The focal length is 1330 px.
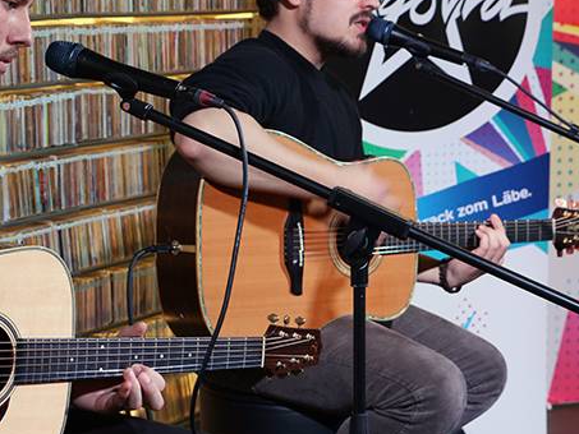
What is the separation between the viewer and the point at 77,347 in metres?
2.25

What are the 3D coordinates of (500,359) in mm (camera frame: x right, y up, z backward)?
(523, -355, -3375)

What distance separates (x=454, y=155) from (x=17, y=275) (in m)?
1.87

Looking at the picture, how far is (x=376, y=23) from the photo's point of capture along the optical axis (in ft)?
8.90

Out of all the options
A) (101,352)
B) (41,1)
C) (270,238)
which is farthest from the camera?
(41,1)

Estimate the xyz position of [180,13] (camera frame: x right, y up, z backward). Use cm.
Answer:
(-34, 65, -421)

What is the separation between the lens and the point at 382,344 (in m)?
3.01

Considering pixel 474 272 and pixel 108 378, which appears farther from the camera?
pixel 474 272

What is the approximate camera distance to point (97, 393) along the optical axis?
246 centimetres

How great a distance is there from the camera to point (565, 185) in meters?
5.39

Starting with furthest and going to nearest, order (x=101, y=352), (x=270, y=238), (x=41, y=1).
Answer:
(x=41, y=1), (x=270, y=238), (x=101, y=352)

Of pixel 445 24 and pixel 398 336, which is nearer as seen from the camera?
pixel 398 336

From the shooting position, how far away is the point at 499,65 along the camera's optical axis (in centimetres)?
383

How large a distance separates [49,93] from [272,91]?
2.75ft

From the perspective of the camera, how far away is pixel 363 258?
221 cm

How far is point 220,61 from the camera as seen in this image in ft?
10.4

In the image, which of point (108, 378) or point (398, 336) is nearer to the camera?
point (108, 378)

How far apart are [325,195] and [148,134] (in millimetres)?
2060

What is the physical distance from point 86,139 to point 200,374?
5.40 ft

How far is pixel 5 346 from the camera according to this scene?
2178 mm

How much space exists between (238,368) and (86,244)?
1.34 meters

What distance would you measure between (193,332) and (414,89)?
1180 mm

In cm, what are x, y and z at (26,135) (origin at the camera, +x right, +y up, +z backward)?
(-72, 22, -360)
